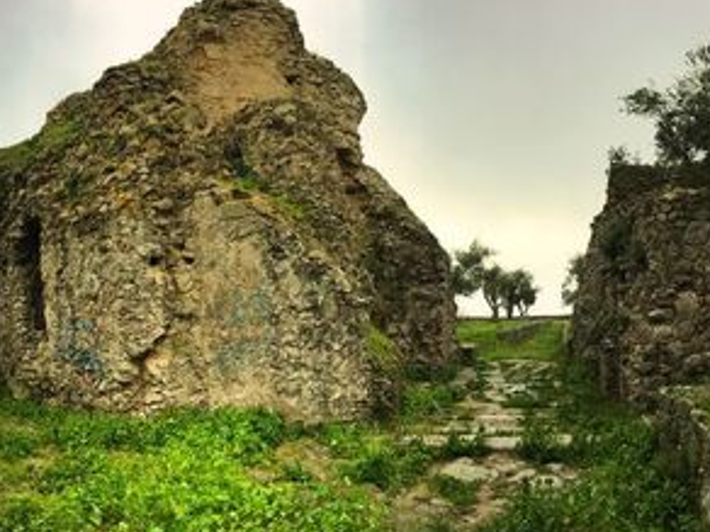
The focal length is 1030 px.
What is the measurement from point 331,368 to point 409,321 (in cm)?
811

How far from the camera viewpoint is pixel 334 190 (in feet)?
59.1

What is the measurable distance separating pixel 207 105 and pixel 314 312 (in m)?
8.59

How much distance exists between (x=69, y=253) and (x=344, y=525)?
6.81 m

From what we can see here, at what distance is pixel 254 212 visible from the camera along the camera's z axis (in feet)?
43.1

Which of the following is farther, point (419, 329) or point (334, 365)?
point (419, 329)

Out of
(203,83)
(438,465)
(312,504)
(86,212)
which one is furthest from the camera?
(203,83)

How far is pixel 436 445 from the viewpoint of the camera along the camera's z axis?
38.6 feet

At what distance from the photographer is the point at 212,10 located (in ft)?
66.6

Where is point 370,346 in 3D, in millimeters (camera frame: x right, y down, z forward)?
(232, 1031, 13315)

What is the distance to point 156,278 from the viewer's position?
13287 millimetres

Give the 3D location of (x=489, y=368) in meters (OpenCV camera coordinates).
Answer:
(3.08, 2.31, 23.06)

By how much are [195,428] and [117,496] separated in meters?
2.74

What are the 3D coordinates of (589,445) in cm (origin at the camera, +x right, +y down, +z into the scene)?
(271, 208, 1161)

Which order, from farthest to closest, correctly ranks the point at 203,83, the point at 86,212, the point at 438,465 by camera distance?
the point at 203,83
the point at 86,212
the point at 438,465

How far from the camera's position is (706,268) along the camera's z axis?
13390mm

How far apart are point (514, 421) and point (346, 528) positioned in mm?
5619

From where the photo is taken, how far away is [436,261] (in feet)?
71.7

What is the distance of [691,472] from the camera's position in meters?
9.27

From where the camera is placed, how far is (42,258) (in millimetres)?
14744

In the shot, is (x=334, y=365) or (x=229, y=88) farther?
(x=229, y=88)

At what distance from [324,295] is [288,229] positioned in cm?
95

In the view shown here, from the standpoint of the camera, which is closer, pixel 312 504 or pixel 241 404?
pixel 312 504
